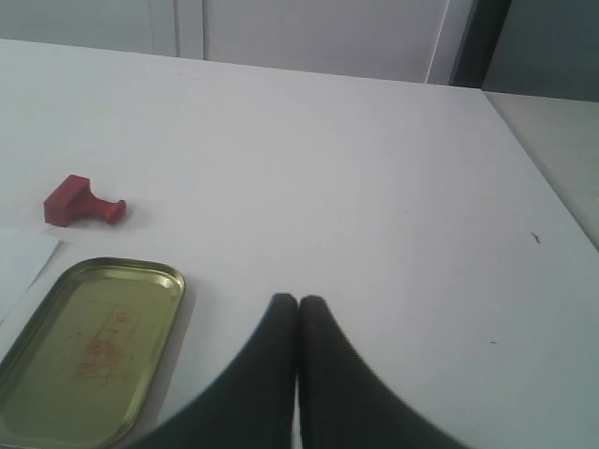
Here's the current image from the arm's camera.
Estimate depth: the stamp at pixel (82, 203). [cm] 38.9
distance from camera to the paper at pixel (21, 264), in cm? 35.0
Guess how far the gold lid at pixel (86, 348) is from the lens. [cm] 29.8
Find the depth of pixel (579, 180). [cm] 50.4
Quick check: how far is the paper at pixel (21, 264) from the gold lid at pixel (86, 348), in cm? 10.3
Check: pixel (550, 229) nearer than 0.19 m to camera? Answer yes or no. no
